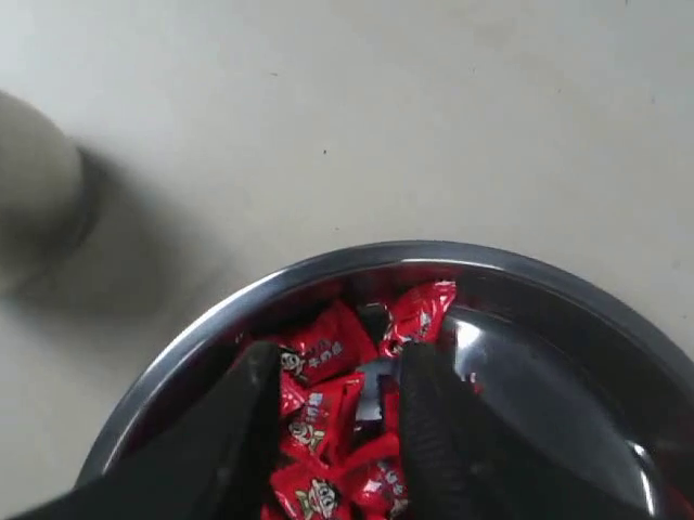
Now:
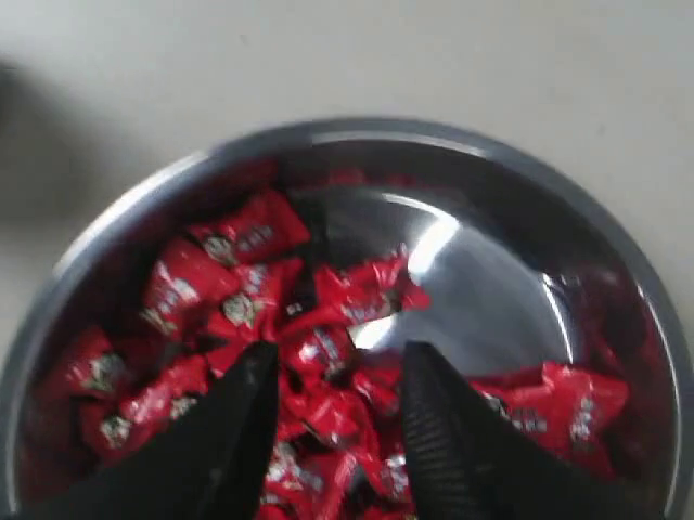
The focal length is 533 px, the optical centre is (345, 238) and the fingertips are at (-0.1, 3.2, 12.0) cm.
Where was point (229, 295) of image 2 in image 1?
[296, 413]
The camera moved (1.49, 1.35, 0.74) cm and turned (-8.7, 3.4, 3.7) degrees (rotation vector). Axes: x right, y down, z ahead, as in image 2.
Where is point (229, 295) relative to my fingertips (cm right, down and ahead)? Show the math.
Match in image 1: (296, 413)
Lens distortion: small
Corrected for the turn = (296, 413) rotated by (8.7, -3.4, -3.7) degrees = (275, 332)
Shift in x = 275 − 229 = 46 px
Pixels from centre = 275 − 345 = -70 px
Depth = (focal length × move right − pixels from centre × move ahead) / shift = (533 × 1.49 − (-70) × 0.74) / 46 = (794.17 − (-51.8)) / 46 = 845.97 / 46 = 18.4 cm
Right of the camera = (x − centre x) × depth / focal length = (229 − 345) × 18.4 / 533 = -4.0 cm
Down from the camera = (y − centre y) × depth / focal length = (295 − 238) × 18.4 / 533 = 2.0 cm
Offset = (right, down, depth) − fingertips = (-4.0, 2.0, 18.4) − (-0.1, 3.2, 12.0) = (-3.9, -1.2, 6.4) cm
Would closing now pinch that exact spot? no
